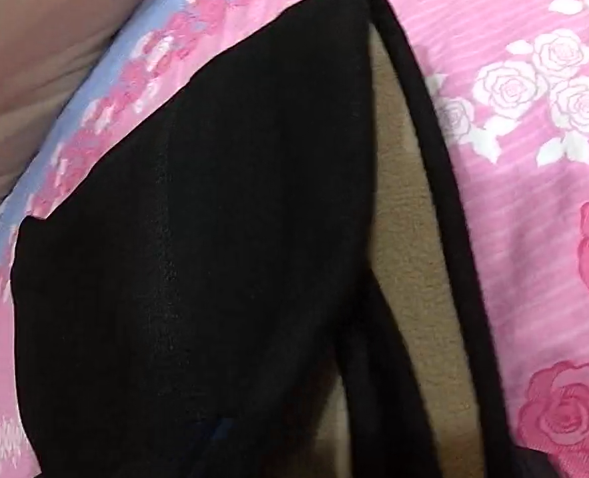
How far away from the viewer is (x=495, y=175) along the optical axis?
0.111 m

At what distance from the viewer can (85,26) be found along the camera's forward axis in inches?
14.75

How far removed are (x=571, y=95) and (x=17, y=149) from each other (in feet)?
2.134

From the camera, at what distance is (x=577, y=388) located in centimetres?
7.9

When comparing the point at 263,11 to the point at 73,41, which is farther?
the point at 73,41

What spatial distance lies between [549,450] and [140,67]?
403 millimetres

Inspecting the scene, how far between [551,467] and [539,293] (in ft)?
0.149

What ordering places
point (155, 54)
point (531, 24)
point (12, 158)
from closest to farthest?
point (531, 24), point (155, 54), point (12, 158)

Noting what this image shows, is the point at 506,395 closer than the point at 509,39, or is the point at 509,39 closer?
the point at 506,395

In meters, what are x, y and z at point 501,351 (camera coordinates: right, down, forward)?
(0.054, 0.028, 0.095)

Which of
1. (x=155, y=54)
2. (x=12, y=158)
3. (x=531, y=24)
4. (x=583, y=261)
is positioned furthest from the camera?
(x=12, y=158)

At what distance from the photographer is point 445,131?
12.6cm

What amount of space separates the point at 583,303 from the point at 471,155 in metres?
0.056

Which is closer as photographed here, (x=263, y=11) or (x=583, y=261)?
(x=583, y=261)

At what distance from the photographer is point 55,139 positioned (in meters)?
0.487

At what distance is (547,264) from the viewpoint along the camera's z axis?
9.4 centimetres

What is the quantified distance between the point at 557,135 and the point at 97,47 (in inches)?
19.32

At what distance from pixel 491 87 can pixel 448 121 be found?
0.78 inches

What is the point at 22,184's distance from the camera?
58.9cm

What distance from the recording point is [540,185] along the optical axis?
10.1 centimetres

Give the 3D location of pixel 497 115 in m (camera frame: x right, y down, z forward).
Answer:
(0.062, -0.042, 0.116)

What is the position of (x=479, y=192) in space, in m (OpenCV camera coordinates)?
(0.054, -0.015, 0.112)

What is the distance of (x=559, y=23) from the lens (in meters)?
0.109
